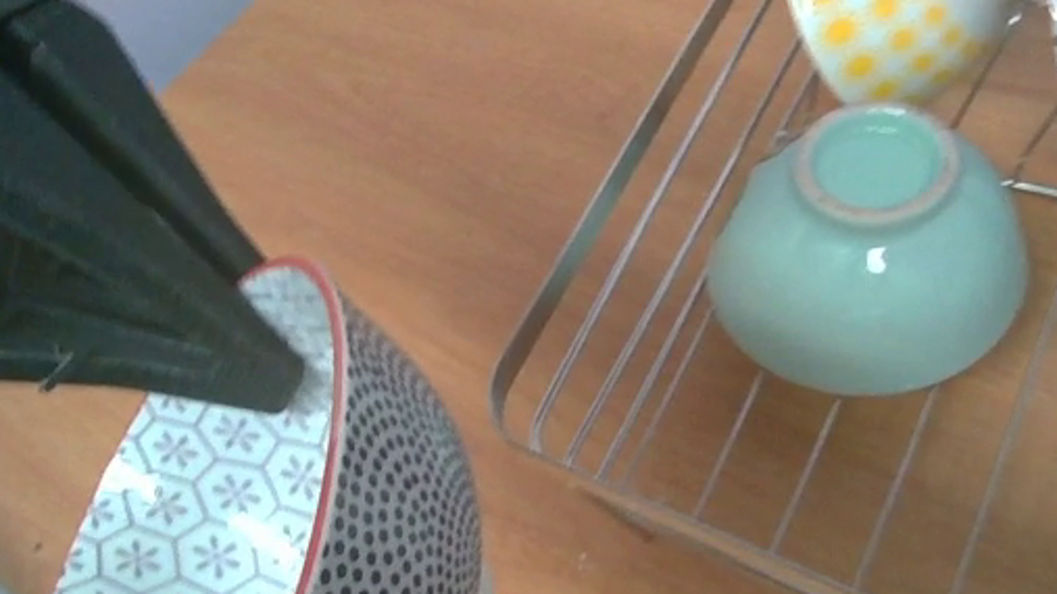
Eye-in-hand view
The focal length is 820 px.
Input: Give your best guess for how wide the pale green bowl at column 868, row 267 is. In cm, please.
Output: To grasp the pale green bowl at column 868, row 267, the gripper must open about 10.4 cm.
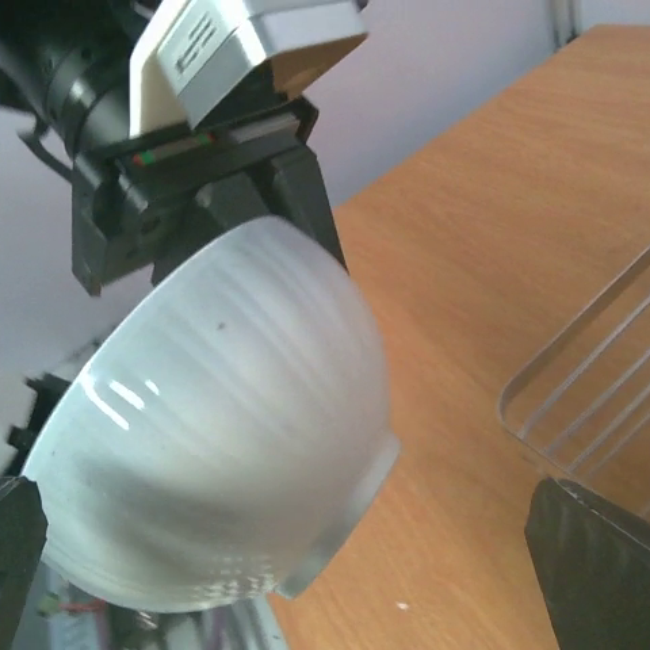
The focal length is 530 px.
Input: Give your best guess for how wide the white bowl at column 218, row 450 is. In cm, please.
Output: To grasp the white bowl at column 218, row 450, the gripper must open about 9.9 cm.
